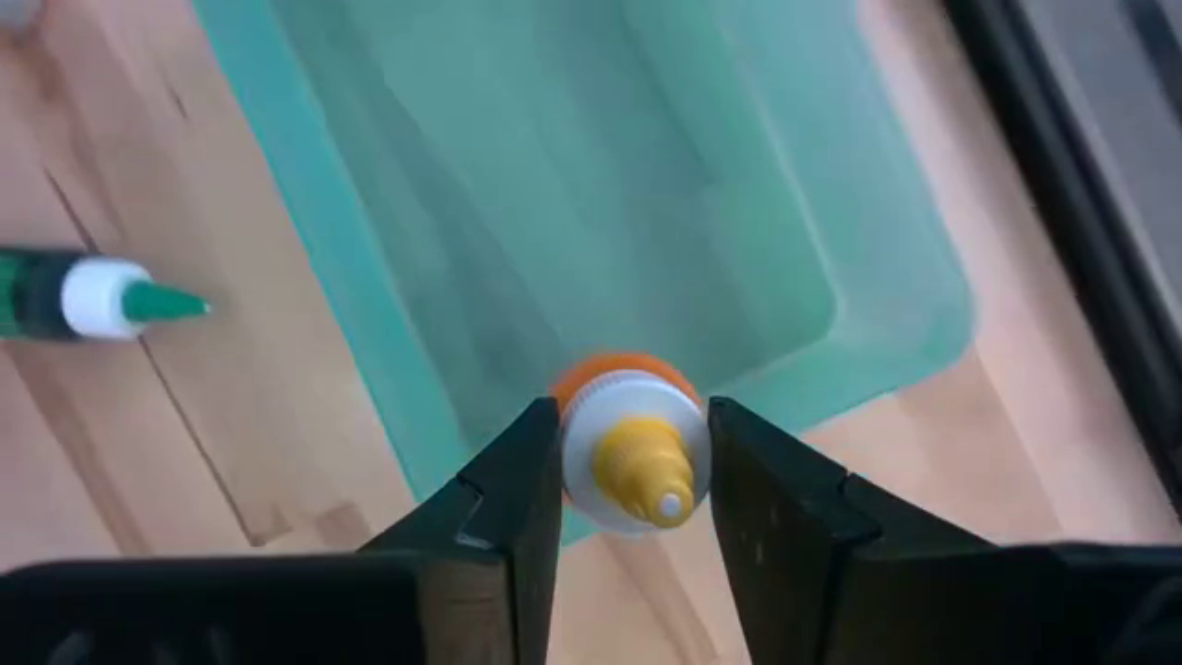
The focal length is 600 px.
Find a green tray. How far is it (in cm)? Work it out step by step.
Position in the image: (588, 176)
Opposite edges: (310, 249), (906, 141)
Size in the image = sqrt((906 - 310)**2 + (249 - 141)**2) = 606 px
Real size ~ 25.1 cm
Distance = focal length * real size / size in the image = 600 * 25.1 / 606 = 24.9 cm
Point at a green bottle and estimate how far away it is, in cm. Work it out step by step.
Position in the image: (76, 296)
Opposite edges: (104, 257), (104, 338)
Size in the image = 338 - 257 = 81 px
Real size ~ 2.8 cm
Distance = focal length * real size / size in the image = 600 * 2.8 / 81 = 20.7 cm
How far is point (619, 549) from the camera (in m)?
0.246
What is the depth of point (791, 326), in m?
0.252
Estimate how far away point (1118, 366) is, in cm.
26.1
